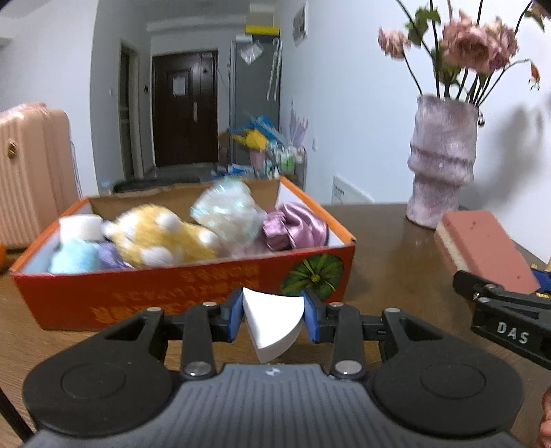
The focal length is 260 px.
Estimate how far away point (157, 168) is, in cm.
430.1
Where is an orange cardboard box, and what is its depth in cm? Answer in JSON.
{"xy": [172, 293], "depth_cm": 18.8}
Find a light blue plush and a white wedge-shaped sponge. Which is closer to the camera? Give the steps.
Light blue plush: at (74, 260), depth ≈ 18.4 cm
White wedge-shaped sponge: at (272, 322), depth ≈ 12.1 cm
Comparison: 12.1 < 18.4
Answer: white wedge-shaped sponge
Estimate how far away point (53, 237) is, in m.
0.225
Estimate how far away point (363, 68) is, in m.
0.956
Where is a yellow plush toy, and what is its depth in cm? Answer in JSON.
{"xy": [162, 238], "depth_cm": 17.9}
